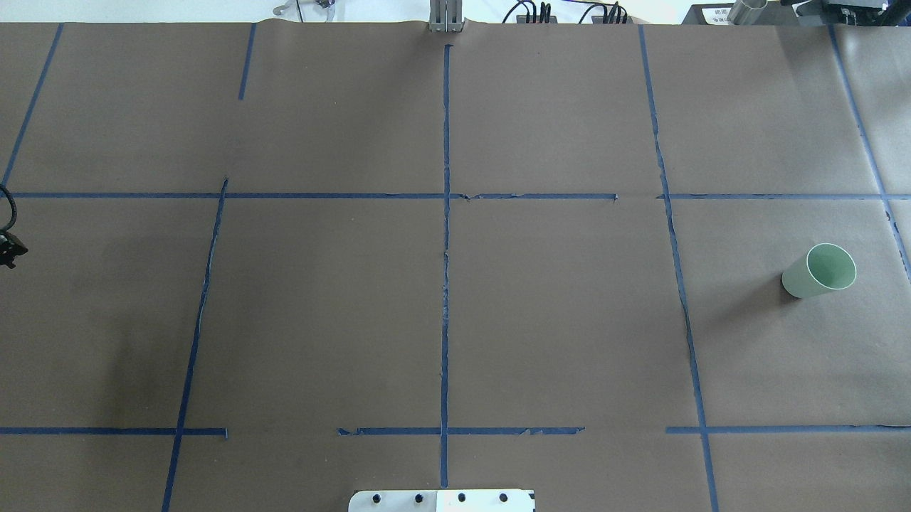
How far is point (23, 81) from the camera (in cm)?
97.6
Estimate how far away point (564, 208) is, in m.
0.891
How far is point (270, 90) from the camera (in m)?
0.971
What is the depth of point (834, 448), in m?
0.759
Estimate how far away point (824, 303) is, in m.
0.825
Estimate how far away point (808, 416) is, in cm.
76.8
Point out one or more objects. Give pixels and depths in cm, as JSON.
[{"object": "small metal cup", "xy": [743, 12], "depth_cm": 107.5}]
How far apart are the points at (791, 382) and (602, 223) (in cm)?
38.9
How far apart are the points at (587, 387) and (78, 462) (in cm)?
77.8
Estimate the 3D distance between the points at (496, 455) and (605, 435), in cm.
17.1
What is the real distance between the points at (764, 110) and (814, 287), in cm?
39.1
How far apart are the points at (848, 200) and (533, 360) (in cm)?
65.7
